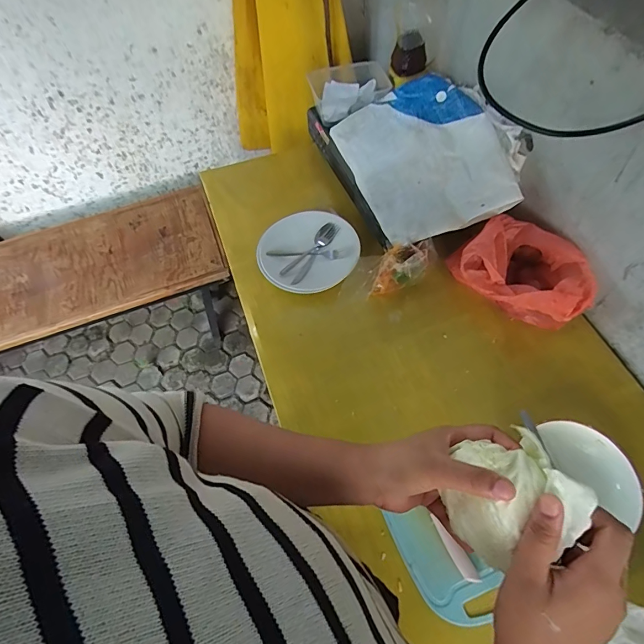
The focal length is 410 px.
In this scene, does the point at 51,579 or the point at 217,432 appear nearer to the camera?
the point at 51,579

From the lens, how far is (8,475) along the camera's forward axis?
182 millimetres

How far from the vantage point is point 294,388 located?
724mm

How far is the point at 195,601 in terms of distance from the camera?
190mm

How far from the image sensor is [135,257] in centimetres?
122.9

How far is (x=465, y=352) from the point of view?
0.737 meters

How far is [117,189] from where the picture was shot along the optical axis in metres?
1.366

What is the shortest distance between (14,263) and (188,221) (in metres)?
0.515

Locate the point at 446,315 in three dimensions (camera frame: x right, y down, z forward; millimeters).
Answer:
(236, -12, 775)

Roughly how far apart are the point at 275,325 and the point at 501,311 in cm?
43.0

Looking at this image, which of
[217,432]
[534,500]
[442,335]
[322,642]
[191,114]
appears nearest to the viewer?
[322,642]

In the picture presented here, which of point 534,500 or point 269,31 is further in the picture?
point 269,31

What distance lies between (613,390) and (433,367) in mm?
298

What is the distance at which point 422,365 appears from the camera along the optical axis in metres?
0.725

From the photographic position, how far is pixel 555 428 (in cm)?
61.2

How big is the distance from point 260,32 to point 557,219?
2.795 ft

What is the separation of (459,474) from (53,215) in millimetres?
1530

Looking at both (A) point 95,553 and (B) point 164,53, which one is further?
(B) point 164,53

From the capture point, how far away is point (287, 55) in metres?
1.092

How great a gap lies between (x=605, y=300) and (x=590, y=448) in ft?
0.914

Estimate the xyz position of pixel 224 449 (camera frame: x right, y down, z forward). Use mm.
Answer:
(-90, 117, 376)

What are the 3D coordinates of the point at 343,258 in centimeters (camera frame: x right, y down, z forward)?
(4.4, -12.7, 82.1)

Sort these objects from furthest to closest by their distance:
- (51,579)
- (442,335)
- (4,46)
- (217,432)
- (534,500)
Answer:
(4,46), (442,335), (217,432), (534,500), (51,579)
